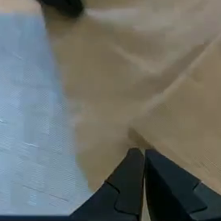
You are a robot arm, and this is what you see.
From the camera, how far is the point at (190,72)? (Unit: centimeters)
About 15.9 cm.

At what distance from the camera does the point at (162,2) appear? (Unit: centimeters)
About 17.2 cm.

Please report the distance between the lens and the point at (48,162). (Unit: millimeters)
About 196 mm.

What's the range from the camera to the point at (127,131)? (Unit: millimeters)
About 172 mm.

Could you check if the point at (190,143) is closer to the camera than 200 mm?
Yes.

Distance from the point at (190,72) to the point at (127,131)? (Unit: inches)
About 2.1 in.

